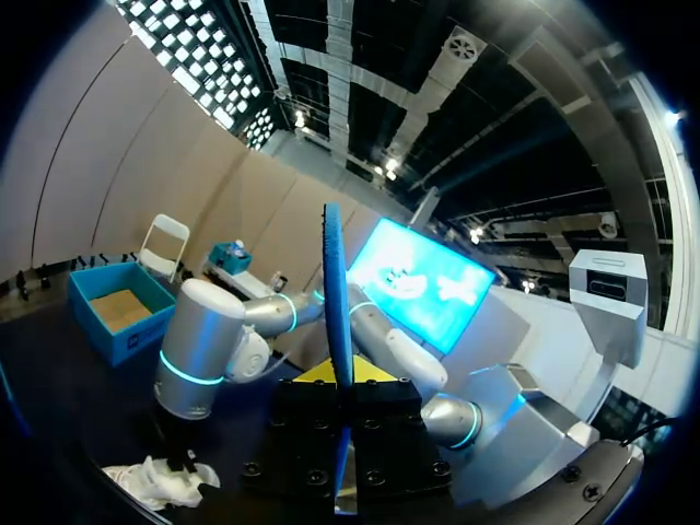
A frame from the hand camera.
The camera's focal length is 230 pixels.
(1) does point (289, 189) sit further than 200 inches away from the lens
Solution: No.
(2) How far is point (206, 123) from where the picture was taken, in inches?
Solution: Point (206, 123) sits about 69.8 inches away.
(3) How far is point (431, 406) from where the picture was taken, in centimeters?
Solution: It's about 37.1 centimeters away.
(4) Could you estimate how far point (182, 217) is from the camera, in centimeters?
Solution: Roughly 217.4 centimeters.
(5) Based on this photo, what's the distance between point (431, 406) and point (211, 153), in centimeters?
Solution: Looks like 291.3 centimeters.
